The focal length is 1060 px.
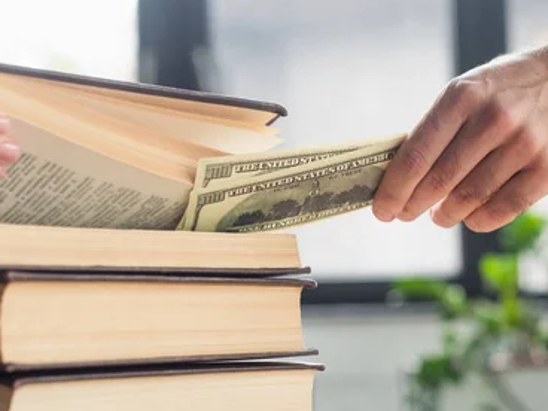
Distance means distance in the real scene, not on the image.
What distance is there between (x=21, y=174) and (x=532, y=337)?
8.40 feet

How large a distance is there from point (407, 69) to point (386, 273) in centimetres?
68

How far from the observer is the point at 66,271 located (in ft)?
2.09

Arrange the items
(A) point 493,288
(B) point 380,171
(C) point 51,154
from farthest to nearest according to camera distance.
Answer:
(A) point 493,288 > (B) point 380,171 > (C) point 51,154

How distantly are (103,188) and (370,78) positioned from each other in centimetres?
298

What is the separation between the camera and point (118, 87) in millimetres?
651

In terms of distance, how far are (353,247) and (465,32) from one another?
793 mm

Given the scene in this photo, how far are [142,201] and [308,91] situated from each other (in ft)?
9.67

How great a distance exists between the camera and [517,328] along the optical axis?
300cm

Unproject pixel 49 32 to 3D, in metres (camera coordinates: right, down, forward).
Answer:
(-0.76, -0.59, 3.60)

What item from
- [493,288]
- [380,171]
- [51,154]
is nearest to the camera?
[51,154]

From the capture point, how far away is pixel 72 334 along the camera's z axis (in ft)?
2.11

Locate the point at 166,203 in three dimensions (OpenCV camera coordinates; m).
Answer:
(-0.07, 0.00, 0.71)

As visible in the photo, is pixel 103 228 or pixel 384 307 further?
pixel 384 307

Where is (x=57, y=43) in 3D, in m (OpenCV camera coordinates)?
(-0.74, -0.55, 3.60)

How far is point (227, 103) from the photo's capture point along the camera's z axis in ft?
2.32

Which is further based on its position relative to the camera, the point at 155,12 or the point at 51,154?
the point at 155,12

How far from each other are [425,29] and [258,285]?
293cm

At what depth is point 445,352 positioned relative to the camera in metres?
3.02

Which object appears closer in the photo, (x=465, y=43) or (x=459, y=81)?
(x=459, y=81)

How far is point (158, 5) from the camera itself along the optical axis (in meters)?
3.59

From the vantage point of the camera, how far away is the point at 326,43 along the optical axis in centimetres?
362

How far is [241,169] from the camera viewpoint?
697 mm
